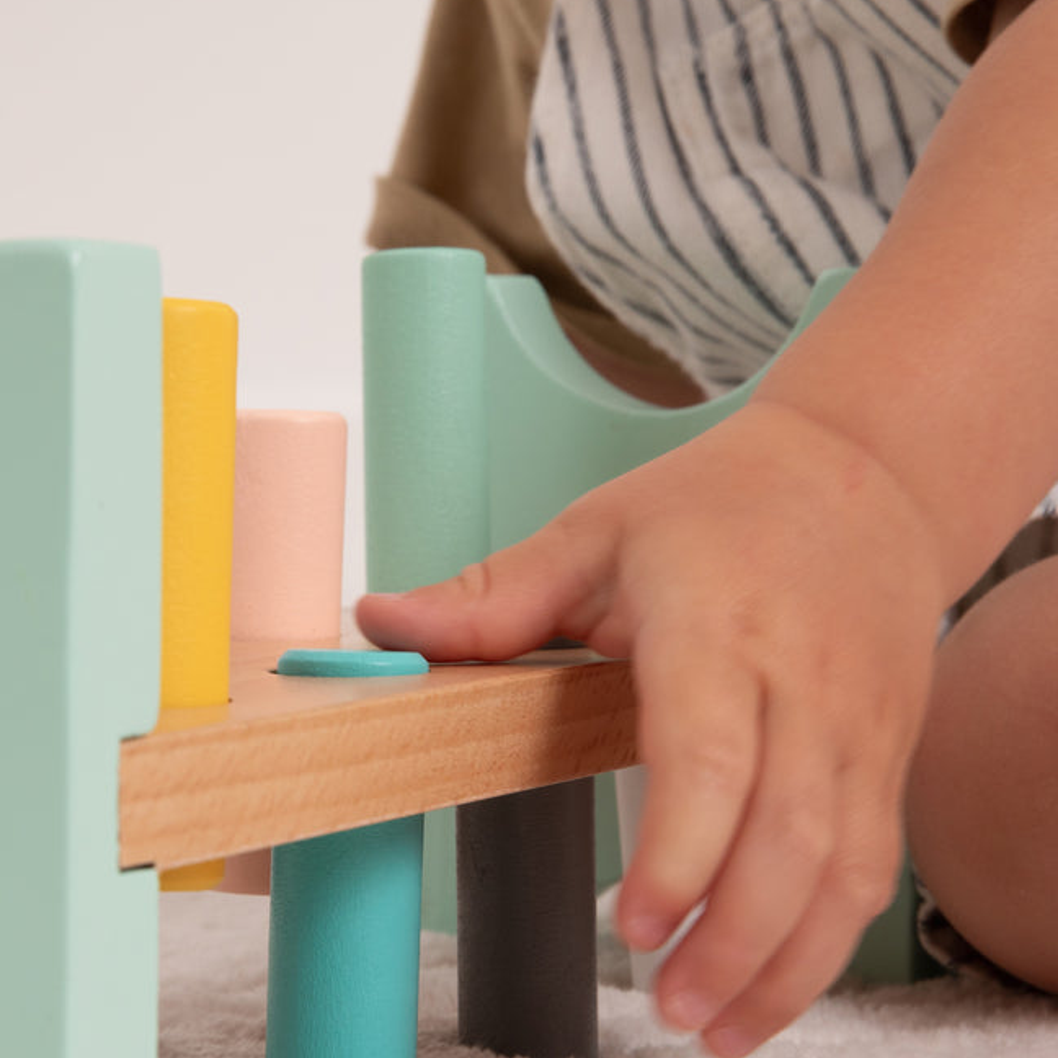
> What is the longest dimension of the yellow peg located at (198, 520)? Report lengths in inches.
I'd put the yellow peg located at (198, 520) at 3.3 inches.
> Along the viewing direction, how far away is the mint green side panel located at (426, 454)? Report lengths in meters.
0.502 meters or so.
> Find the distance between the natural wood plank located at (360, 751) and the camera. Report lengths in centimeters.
36.8 centimeters or so.
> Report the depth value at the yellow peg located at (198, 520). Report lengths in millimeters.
Approximately 378 millimeters.
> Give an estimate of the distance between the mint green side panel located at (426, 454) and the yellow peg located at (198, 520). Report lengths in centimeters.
Close to 12.8 centimeters.
